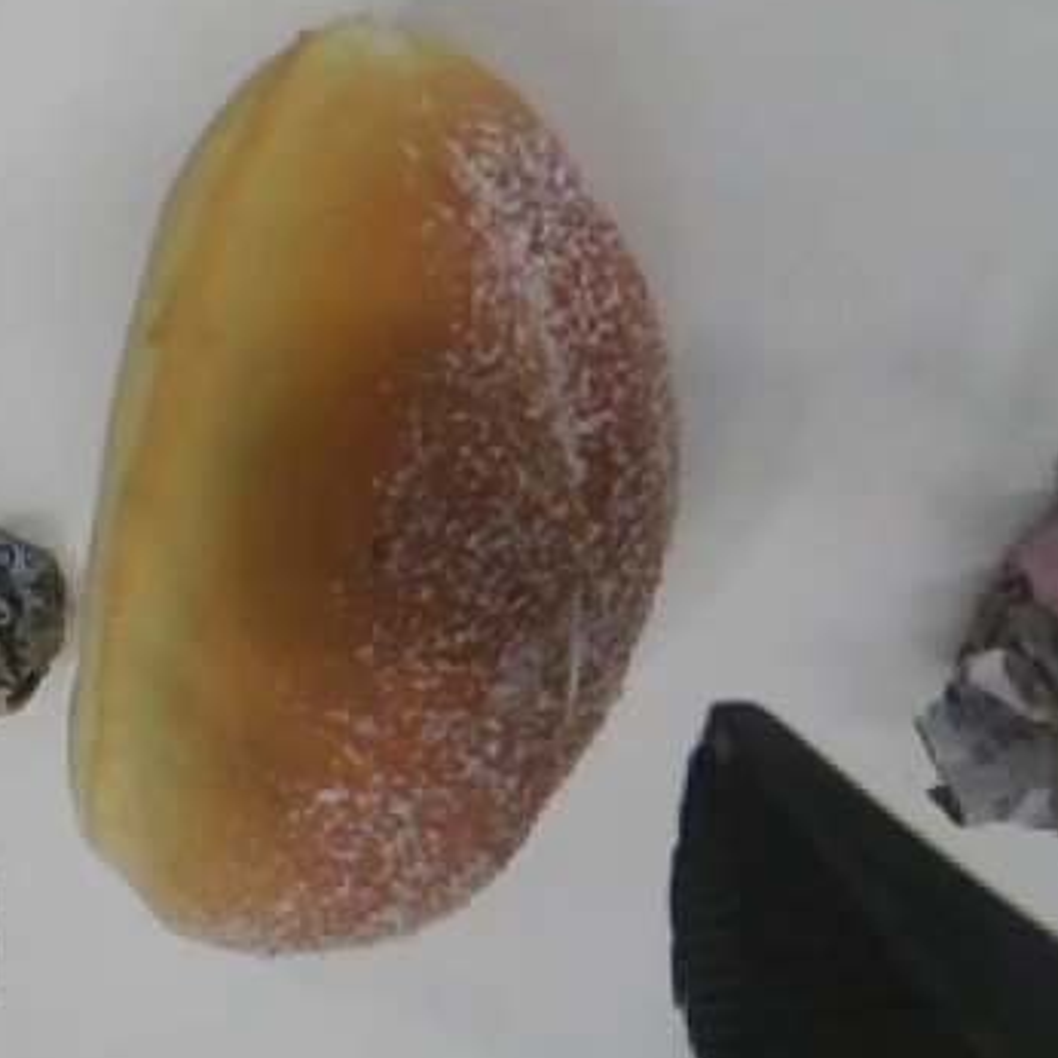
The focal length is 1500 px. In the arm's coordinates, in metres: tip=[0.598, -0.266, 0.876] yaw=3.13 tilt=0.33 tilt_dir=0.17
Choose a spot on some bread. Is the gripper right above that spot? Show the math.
Bread: pixel (380, 481)
Going straight down, the gripper lands at: (394, 594)
Offset right in the picture ≈ -0.002 m
Offset up in the picture ≈ 0.010 m
Picture right, in the arm's axes = (cos(yaw), sin(yaw)) = (cos(3.13), sin(3.13)) = (-1.000, 0.012)
Picture up, in the arm's axes = (-sin(yaw), cos(yaw)) = (-0.012, -1.000)
Move = offset right × picture right + offset up × picture up = -0.002 × (-1.000, 0.012) + 0.010 × (-0.012, -1.000) = (0.002, -0.010) m
Goal = tip + move = (0.598, -0.266) + (0.002, -0.010) = (0.600, -0.276) m
Length of the move = √(0.002² + (-0.010)²) = 0.010 m
Lined up (within 0.02 m)? 0.010 < 0.02, so yes
